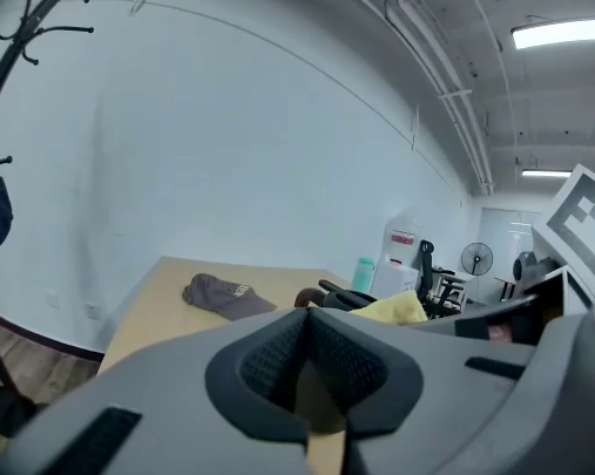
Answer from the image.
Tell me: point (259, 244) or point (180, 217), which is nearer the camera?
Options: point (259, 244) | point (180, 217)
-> point (180, 217)
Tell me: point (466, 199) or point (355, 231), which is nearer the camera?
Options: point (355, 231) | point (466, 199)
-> point (355, 231)
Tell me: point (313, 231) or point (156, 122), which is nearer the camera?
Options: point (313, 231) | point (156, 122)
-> point (156, 122)
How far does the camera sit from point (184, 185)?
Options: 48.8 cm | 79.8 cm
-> 79.8 cm
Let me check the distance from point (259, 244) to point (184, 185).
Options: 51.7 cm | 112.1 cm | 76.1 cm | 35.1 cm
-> 51.7 cm
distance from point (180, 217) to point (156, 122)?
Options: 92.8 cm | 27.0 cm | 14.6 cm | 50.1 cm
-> 50.1 cm
